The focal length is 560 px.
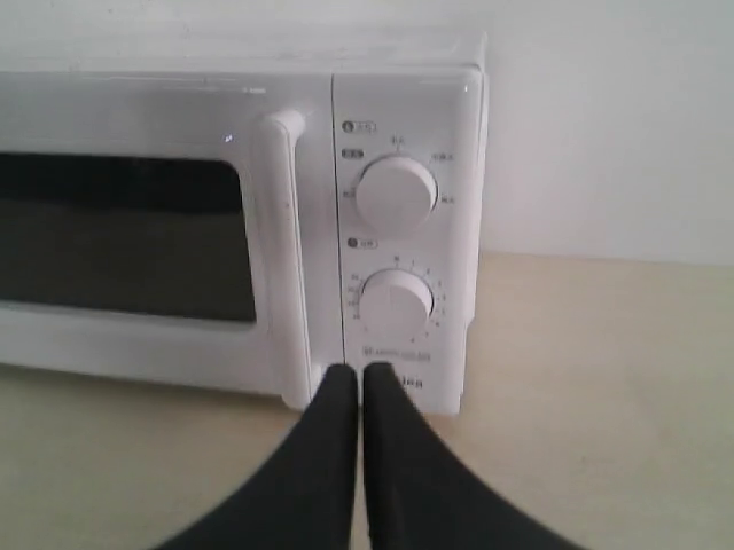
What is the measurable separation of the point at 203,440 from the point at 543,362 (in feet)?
0.918

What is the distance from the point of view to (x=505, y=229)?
0.666 m

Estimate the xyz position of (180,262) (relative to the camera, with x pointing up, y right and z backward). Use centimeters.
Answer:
(-0.8, -12.8, -39.4)

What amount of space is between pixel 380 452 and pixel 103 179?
34.6 centimetres

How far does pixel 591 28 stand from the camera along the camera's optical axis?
555 millimetres

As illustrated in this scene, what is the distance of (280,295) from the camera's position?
343 millimetres

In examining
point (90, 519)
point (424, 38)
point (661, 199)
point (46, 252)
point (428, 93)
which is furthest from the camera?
point (661, 199)

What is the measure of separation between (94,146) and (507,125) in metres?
0.417

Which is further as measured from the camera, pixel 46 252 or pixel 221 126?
pixel 46 252

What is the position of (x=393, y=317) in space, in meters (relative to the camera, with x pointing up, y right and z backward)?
(-0.041, 0.018, -0.346)

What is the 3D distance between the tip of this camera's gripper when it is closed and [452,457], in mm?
41

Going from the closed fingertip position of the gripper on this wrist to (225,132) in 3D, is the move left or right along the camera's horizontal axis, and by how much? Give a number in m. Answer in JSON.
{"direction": "left", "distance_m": 0.082}

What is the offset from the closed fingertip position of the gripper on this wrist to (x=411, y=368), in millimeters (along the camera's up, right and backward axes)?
(-47, 32, -259)

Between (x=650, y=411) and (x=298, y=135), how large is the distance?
1.076 ft

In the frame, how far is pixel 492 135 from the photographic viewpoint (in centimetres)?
62.1

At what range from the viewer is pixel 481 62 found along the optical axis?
0.334 meters

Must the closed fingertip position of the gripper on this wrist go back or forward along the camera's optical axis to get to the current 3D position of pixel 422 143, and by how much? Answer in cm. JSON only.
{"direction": "forward", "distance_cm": 19.1}

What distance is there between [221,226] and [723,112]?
1.646 feet

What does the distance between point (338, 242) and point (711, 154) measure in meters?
0.447

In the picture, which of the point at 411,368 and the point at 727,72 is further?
the point at 727,72

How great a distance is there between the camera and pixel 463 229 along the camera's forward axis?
1.092ft

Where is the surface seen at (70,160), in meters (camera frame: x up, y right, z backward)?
(0.059, -0.192, -0.372)

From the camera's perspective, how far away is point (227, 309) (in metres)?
0.406

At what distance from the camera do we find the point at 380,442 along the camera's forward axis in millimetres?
86

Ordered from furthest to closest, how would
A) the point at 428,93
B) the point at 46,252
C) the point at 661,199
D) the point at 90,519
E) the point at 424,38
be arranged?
the point at 661,199 > the point at 424,38 > the point at 46,252 > the point at 90,519 > the point at 428,93

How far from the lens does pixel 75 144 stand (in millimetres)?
362

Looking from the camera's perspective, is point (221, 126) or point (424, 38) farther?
point (424, 38)
